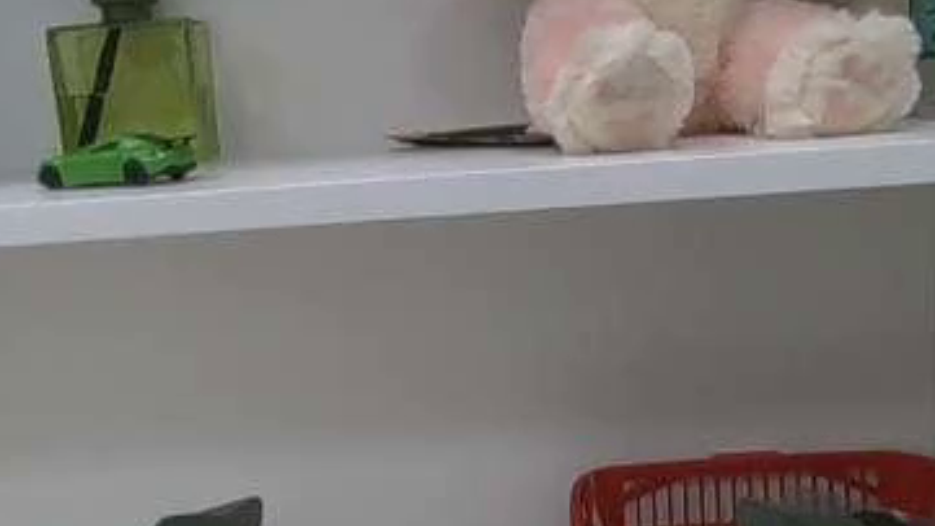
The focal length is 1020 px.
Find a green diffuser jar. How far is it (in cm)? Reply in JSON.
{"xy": [130, 73], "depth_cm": 62.7}
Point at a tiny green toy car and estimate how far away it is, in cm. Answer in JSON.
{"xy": [130, 159], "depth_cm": 48.6}
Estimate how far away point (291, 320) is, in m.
0.69
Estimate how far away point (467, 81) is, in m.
0.66
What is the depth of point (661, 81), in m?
0.45
